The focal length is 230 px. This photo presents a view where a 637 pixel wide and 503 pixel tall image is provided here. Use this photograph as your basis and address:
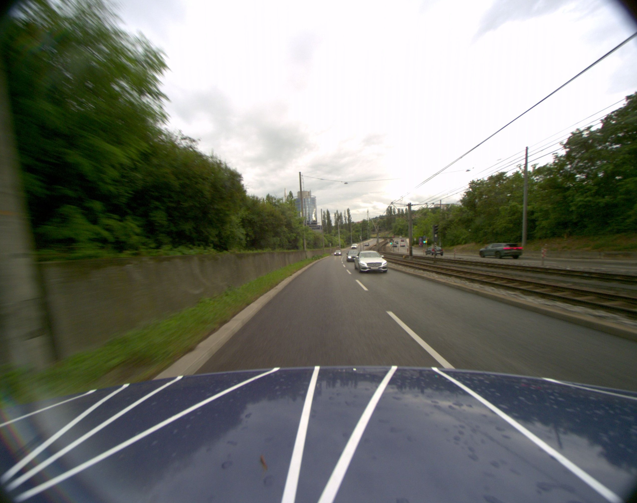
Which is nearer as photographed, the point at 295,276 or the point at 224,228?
the point at 224,228

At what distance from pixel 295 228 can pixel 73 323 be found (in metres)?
22.6

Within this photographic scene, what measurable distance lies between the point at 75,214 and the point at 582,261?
2915 cm

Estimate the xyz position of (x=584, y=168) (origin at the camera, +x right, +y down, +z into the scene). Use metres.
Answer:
(23.37, -7.25, 20.20)

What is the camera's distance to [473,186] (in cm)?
4092

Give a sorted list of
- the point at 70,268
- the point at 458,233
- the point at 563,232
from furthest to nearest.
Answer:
the point at 458,233 → the point at 563,232 → the point at 70,268

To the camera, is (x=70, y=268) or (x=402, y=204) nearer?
(x=70, y=268)

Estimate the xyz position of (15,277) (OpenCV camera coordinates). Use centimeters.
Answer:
(-328, 28, 246)

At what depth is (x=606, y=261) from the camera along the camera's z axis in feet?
54.1

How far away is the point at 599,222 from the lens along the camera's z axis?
19.9 m

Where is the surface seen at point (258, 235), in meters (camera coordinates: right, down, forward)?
(-4.64, -1.23, 17.52)

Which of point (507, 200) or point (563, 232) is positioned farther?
point (507, 200)

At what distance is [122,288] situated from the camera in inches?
148

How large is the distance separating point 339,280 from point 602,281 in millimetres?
10139

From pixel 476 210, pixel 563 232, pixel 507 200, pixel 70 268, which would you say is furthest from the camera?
pixel 476 210

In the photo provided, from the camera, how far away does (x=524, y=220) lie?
90.2 feet

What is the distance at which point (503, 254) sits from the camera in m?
23.2

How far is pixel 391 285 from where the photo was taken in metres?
10.1

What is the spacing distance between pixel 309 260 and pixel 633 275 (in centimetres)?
2361

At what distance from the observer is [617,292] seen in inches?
277

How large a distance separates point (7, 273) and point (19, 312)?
434mm

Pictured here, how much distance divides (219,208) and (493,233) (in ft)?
128

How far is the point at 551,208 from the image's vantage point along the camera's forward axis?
23.9m
